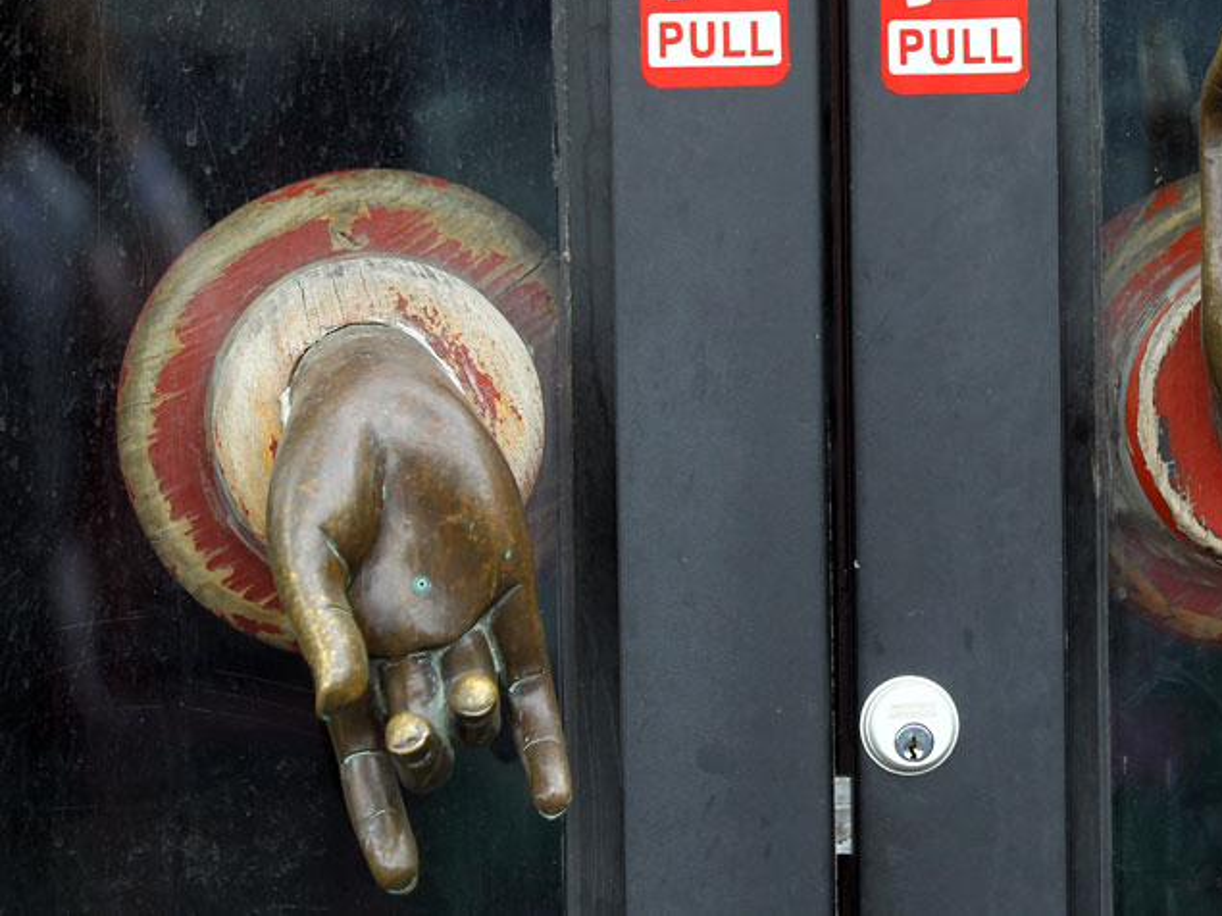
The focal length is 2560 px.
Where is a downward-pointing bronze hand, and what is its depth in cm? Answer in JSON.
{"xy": [408, 584], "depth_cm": 77.4}
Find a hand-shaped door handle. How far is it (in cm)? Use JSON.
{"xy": [362, 472], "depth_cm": 77.6}
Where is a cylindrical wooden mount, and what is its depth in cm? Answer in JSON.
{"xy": [1213, 507], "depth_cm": 85.7}
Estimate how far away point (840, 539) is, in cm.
85.2
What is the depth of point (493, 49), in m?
0.85
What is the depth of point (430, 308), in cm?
85.0
